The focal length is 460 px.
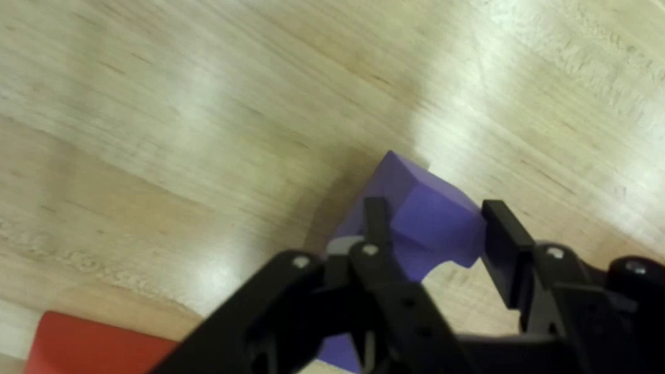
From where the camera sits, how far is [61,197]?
0.639ft

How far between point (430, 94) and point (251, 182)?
0.087 meters

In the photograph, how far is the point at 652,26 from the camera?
195 mm

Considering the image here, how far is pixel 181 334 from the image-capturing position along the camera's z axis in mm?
222

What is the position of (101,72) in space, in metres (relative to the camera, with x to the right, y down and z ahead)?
(-0.089, -0.044, 0.180)

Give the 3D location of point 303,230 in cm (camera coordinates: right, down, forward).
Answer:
(-1.3, 2.0, 21.0)

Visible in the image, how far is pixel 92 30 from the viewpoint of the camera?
0.175 meters

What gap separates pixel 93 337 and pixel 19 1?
13.9 cm

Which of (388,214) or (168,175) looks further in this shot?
(168,175)

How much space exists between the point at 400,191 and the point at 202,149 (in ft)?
0.283

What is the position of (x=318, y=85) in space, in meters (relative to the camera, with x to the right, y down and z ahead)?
(-0.006, -0.042, 0.189)

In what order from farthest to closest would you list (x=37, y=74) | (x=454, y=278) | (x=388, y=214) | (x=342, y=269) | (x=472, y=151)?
(x=454, y=278), (x=472, y=151), (x=37, y=74), (x=388, y=214), (x=342, y=269)

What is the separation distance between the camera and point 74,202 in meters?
0.196

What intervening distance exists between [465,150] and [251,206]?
3.93 inches

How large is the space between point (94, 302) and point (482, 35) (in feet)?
0.683

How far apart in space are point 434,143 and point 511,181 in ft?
0.145

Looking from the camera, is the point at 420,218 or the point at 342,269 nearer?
the point at 342,269

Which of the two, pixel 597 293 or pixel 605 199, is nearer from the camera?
pixel 597 293

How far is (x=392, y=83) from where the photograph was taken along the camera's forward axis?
192mm

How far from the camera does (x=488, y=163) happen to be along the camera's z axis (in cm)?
20.8

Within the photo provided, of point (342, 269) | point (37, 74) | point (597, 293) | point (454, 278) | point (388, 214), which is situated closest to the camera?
point (597, 293)

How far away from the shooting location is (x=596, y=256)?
232 mm

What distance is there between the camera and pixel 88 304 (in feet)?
0.696
